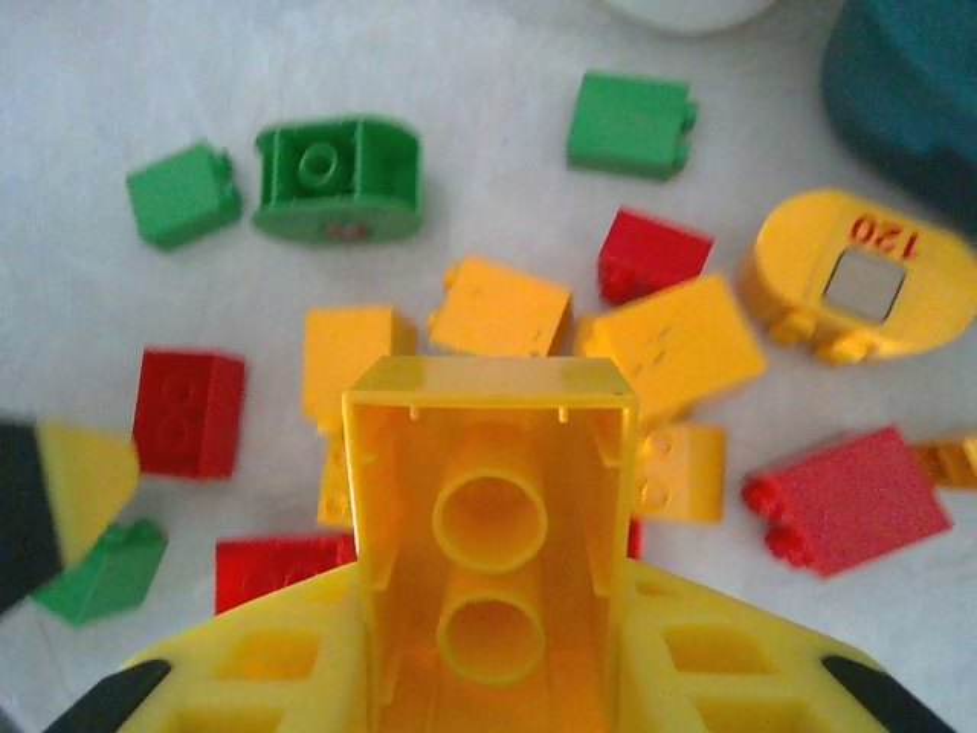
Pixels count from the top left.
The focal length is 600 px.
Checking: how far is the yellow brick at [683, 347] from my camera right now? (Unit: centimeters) 16.7
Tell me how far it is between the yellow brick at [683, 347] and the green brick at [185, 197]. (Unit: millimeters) 201
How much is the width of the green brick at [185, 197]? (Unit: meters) 0.042
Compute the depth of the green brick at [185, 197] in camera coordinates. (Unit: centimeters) 24.1
